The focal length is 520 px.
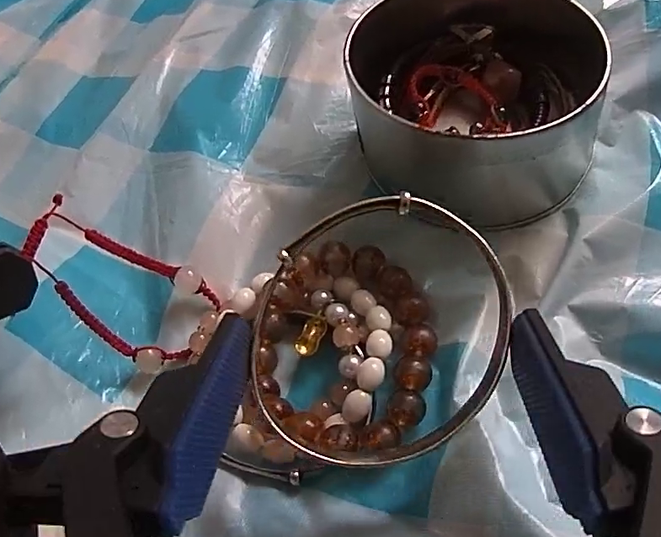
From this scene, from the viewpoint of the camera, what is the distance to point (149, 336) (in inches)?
7.31

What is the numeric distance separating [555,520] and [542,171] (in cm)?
10.8

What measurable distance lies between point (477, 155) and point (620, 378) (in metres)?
0.083

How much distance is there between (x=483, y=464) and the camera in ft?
0.419

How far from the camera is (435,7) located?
0.199 meters

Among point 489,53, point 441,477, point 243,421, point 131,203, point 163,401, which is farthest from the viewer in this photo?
point 131,203

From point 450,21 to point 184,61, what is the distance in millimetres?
144

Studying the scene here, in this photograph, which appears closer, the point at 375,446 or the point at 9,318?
the point at 375,446

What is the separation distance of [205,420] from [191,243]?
0.390ft

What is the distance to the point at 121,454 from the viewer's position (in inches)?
2.95

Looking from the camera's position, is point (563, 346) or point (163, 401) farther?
point (563, 346)

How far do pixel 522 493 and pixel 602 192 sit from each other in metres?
0.110

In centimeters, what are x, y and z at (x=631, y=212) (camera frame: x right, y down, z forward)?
(10.5, -1.7, 15.8)

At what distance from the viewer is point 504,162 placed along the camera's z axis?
0.496 feet

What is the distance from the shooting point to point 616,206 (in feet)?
0.531

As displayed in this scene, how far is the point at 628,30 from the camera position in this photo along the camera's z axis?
0.631 ft

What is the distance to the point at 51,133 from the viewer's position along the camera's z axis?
0.274 meters

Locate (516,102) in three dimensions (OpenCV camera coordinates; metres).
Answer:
(0.074, -0.066, 0.190)

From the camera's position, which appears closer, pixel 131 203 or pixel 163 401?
pixel 163 401

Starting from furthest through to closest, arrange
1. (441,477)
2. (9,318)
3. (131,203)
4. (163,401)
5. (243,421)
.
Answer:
(131,203), (9,318), (243,421), (441,477), (163,401)

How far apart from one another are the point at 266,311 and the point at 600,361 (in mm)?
107

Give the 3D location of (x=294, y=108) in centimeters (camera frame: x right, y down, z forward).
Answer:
(-1.7, -7.1, 22.6)

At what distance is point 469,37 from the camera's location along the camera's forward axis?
204mm
